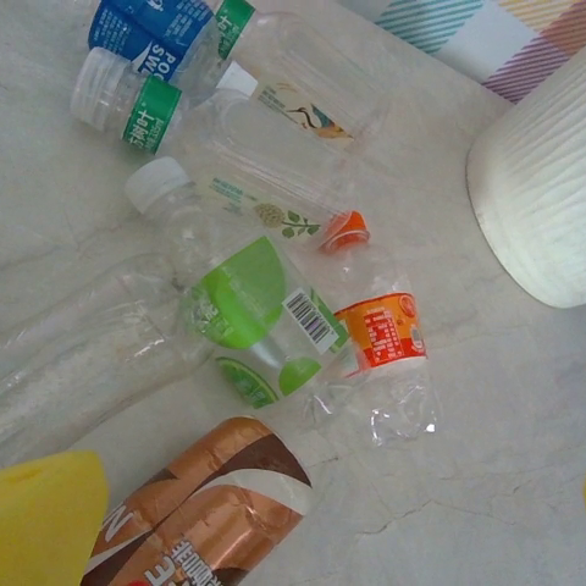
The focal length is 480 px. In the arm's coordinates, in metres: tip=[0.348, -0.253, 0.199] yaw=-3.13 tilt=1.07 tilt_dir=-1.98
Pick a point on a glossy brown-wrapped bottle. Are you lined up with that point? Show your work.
Glossy brown-wrapped bottle: at (202, 501)
Spot straight below the gripper: (146, 506)
Gap right in the picture ≈ 0.019 m
Gap up in the picture ≈ 0.002 m
Picture right, in the arm's axes = (cos(yaw), sin(yaw)) = (cos(-3.13), sin(-3.13)) = (-1.000, -0.012)
Picture up, in the arm's axes = (-sin(yaw), cos(yaw)) = (0.012, -1.000)
Move = gap right × picture right + gap up × picture up = 0.019 × (-1.000, -0.012) + 0.002 × (0.012, -1.000) = (-0.019, -0.002) m
Target = tip + move = (0.348, -0.253) + (-0.019, -0.002) = (0.329, -0.255) m
Length of the move = √((-0.019)² + (-0.002)²) = 0.019 m
Lined up (within 0.02 m)? 0.019 < 0.02, so yes
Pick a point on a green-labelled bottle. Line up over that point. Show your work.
Green-labelled bottle: at (263, 324)
Spot straight below the gripper: (146, 506)
Gap right in the picture ≈ 0.039 m
Gap up in the picture ≈ 0.084 m
Picture right, in the arm's axes = (cos(yaw), sin(yaw)) = (cos(-3.13), sin(-3.13)) = (-1.000, -0.012)
Picture up, in the arm's axes = (-sin(yaw), cos(yaw)) = (0.012, -1.000)
Move = gap right × picture right + gap up × picture up = 0.039 × (-1.000, -0.012) + 0.084 × (0.012, -1.000) = (-0.038, -0.084) m
Target = tip + move = (0.348, -0.253) + (-0.038, -0.084) = (0.310, -0.337) m
Length of the move = √((-0.038)² + (-0.084)²) = 0.092 m
Lined up before the move (within 0.02 m)? 0.092 ≥ 0.02, so no
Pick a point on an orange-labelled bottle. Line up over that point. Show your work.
Orange-labelled bottle: at (379, 336)
Spot straight below the gripper: (146, 506)
Gap right in the picture ≈ 0.117 m
Gap up in the picture ≈ 0.096 m
Picture right, in the arm's axes = (cos(yaw), sin(yaw)) = (cos(-3.13), sin(-3.13)) = (-1.000, -0.012)
Picture up, in the arm's axes = (-sin(yaw), cos(yaw)) = (0.012, -1.000)
Move = gap right × picture right + gap up × picture up = 0.117 × (-1.000, -0.012) + 0.096 × (0.012, -1.000) = (-0.116, -0.097) m
Target = tip + move = (0.348, -0.253) + (-0.116, -0.097) = (0.232, -0.350) m
Length of the move = √((-0.116)² + (-0.097)²) = 0.151 m
Lined up before the move (within 0.02 m)? 0.151 ≥ 0.02, so no
